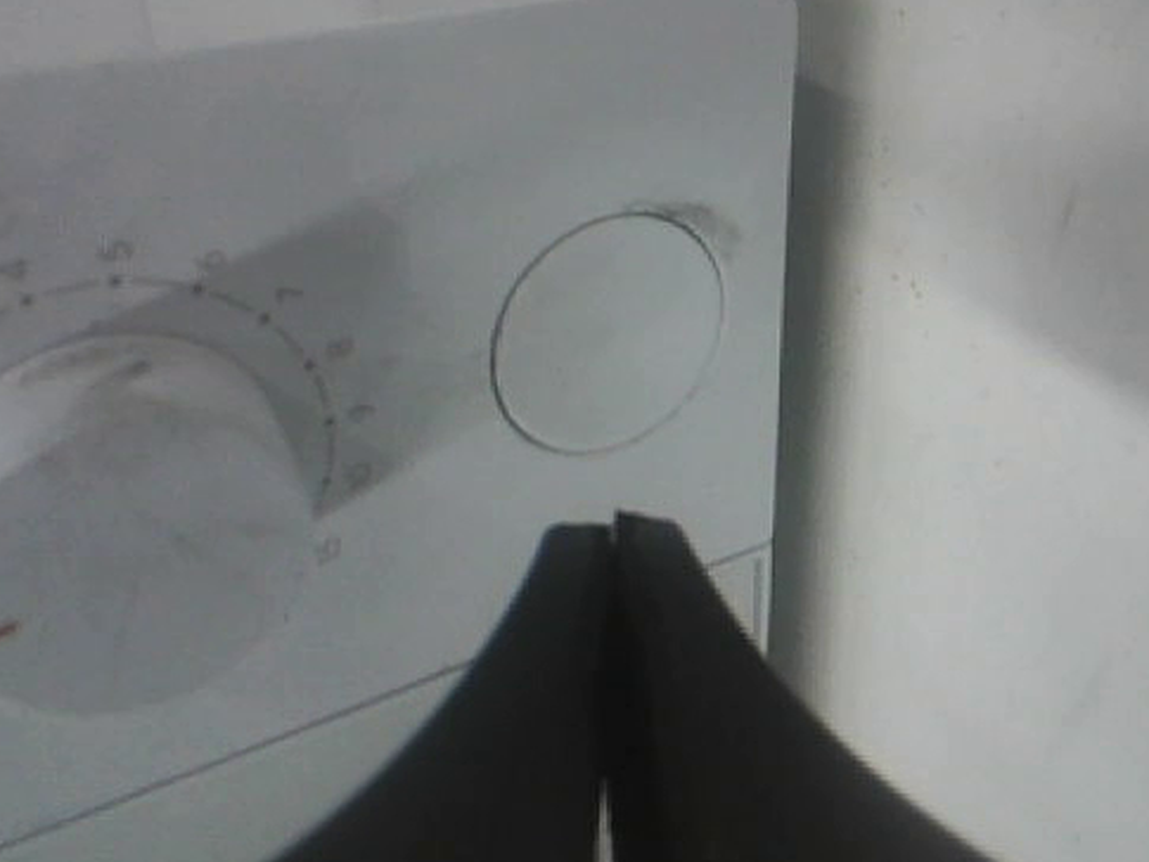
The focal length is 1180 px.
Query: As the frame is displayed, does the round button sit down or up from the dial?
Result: up
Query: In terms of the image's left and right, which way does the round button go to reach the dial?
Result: left
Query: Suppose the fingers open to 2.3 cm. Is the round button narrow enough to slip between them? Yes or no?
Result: no
